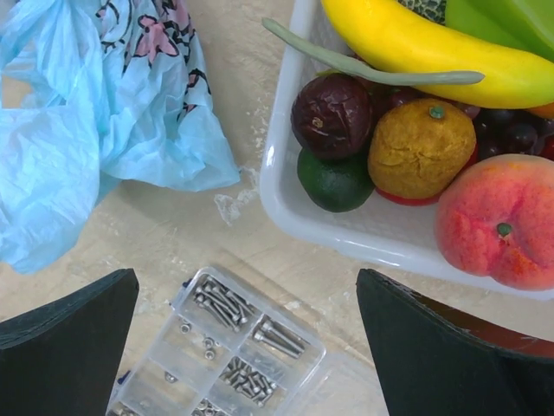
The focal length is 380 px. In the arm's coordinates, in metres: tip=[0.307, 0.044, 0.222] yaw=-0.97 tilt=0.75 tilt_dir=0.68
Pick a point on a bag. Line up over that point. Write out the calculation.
Bag: pixel (115, 121)
Going straight down, the gripper lands at: (263, 226)
Offset right in the image: about -0.095 m
Offset up in the image: about 0.079 m
Image right, in the arm's axes = (cos(yaw), sin(yaw)) = (cos(-0.97), sin(-0.97)) = (0.565, -0.825)
Image up, in the arm's axes = (-sin(yaw), cos(yaw)) = (0.825, 0.565)
Move = offset right * image right + offset up * image up = -0.095 * (0.565, -0.825) + 0.079 * (0.825, 0.565) = (0.012, 0.123) m
Target = tip + move = (0.307, 0.044) + (0.012, 0.123) = (0.319, 0.167) m
Distance to move = sqrt(0.012^2 + 0.123^2) = 0.124 m
Lined up already (within 0.02 m)? 0.124 >= 0.02, so no
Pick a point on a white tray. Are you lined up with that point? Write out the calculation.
White tray: pixel (380, 234)
Going straight down, the gripper lands at: (263, 226)
Offset right in the image: about 0.085 m
Offset up in the image: about 0.005 m (measured parallel to the ground, though from here the point appears below the landing spot)
Image right, in the arm's axes = (cos(yaw), sin(yaw)) = (cos(-0.97), sin(-0.97)) = (0.565, -0.825)
Image up, in the arm's axes = (-sin(yaw), cos(yaw)) = (0.825, 0.565)
Move = offset right * image right + offset up * image up = 0.085 * (0.565, -0.825) + 0.005 * (0.825, 0.565) = (0.052, -0.067) m
Target = tip + move = (0.307, 0.044) + (0.052, -0.067) = (0.359, -0.023) m
Distance to move = sqrt(0.052^2 + (-0.067)^2) = 0.085 m
Lined up (within 0.02 m)? 0.085 >= 0.02, so no
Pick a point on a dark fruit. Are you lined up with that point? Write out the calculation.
Dark fruit: pixel (331, 106)
Going straight down, the gripper lands at: (263, 226)
Offset right in the image: about 0.043 m
Offset up in the image: about 0.083 m
Image right, in the arm's axes = (cos(yaw), sin(yaw)) = (cos(-0.97), sin(-0.97)) = (0.565, -0.825)
Image up, in the arm's axes = (-sin(yaw), cos(yaw)) = (0.825, 0.565)
Move = offset right * image right + offset up * image up = 0.043 * (0.565, -0.825) + 0.083 * (0.825, 0.565) = (0.093, 0.011) m
Target = tip + move = (0.307, 0.044) + (0.093, 0.011) = (0.400, 0.055) m
Distance to move = sqrt(0.093^2 + 0.011^2) = 0.094 m
Lined up (within 0.02 m)? 0.094 >= 0.02, so no
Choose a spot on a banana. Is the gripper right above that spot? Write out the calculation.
Banana: pixel (398, 41)
Going straight down, the gripper lands at: (263, 226)
Offset right in the image: about 0.075 m
Offset up in the image: about 0.113 m
Image right, in the arm's axes = (cos(yaw), sin(yaw)) = (cos(-0.97), sin(-0.97)) = (0.565, -0.825)
Image up, in the arm's axes = (-sin(yaw), cos(yaw)) = (0.825, 0.565)
Move = offset right * image right + offset up * image up = 0.075 * (0.565, -0.825) + 0.113 * (0.825, 0.565) = (0.136, 0.002) m
Target = tip + move = (0.307, 0.044) + (0.136, 0.002) = (0.443, 0.046) m
Distance to move = sqrt(0.136^2 + 0.002^2) = 0.136 m
Lined up (within 0.02 m)? 0.136 >= 0.02, so no
